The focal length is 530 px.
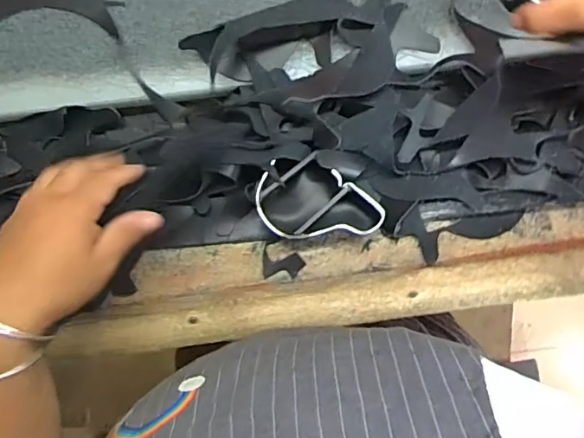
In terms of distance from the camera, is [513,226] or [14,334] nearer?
[14,334]

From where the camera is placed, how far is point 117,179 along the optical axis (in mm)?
389

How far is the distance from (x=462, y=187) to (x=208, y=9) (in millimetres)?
293

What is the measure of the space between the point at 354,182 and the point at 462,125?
11.3 cm

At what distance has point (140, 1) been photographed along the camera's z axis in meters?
0.49

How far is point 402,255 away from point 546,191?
0.484 ft

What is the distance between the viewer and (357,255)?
0.51m

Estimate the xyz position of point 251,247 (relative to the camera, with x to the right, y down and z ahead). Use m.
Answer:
(-0.039, 0.028, 0.509)

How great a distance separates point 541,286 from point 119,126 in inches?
16.63

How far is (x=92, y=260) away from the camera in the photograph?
13.99 inches

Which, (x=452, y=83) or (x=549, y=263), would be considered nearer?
(x=549, y=263)

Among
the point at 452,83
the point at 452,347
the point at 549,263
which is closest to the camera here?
the point at 452,347

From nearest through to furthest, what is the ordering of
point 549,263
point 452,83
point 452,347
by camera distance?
point 452,347 → point 549,263 → point 452,83

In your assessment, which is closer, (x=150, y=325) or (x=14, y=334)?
(x=14, y=334)

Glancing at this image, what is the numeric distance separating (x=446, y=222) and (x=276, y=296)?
17.9 cm

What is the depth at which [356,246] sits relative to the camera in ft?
1.68

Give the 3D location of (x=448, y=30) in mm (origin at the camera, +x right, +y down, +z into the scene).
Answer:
(145, -174, 486)

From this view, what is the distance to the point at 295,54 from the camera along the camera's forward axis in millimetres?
487

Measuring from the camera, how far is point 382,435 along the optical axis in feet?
0.84

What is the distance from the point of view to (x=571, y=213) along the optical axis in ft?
1.67

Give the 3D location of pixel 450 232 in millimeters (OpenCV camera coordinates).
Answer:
(153, 13, 507)

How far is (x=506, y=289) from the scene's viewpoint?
0.47 m

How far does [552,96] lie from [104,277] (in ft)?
1.38
